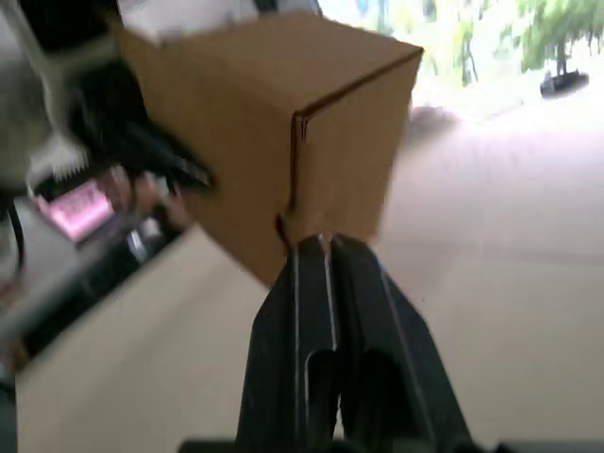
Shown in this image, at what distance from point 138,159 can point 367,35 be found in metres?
0.116

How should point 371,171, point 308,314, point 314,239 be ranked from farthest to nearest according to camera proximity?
point 371,171 > point 314,239 > point 308,314

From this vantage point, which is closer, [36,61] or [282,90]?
[282,90]

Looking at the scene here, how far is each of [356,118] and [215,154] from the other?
5.7cm

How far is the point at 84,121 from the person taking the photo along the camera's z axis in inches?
6.92

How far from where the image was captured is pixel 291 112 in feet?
0.322

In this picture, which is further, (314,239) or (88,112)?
(88,112)

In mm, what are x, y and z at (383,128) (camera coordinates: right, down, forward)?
(30, -36, 135)

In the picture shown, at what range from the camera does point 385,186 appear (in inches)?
6.34

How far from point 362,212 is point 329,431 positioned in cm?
10.4

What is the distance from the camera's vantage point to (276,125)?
10.4cm

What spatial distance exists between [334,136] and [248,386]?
0.254 ft

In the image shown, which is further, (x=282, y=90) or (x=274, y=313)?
(x=282, y=90)

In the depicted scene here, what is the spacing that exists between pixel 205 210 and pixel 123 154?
4.7cm

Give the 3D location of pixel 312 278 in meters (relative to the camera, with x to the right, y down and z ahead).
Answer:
(0.002, 0.010, 0.073)

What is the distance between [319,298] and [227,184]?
0.295 feet

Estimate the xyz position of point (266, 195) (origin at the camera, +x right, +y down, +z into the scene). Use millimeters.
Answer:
(-13, -11, 128)

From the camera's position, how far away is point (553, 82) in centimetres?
51.1

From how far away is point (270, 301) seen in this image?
0.238ft

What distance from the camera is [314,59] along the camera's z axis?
123 millimetres

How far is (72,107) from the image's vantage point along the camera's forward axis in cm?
17.4

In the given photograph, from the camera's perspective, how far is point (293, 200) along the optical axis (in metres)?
0.117

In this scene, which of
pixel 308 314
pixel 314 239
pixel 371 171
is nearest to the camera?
pixel 308 314
